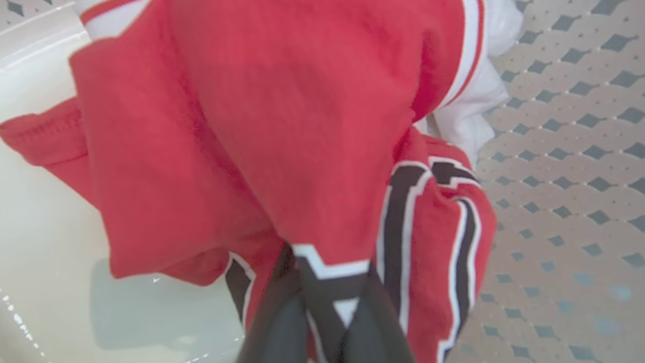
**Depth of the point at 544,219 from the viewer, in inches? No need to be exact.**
6 inches.

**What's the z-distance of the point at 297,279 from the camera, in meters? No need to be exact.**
0.07 meters.

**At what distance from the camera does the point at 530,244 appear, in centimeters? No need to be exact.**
15 centimeters.

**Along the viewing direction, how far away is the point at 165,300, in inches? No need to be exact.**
7 inches.

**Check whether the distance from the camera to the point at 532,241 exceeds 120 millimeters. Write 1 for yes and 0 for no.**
1

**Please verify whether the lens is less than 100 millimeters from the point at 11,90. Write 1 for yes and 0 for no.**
0

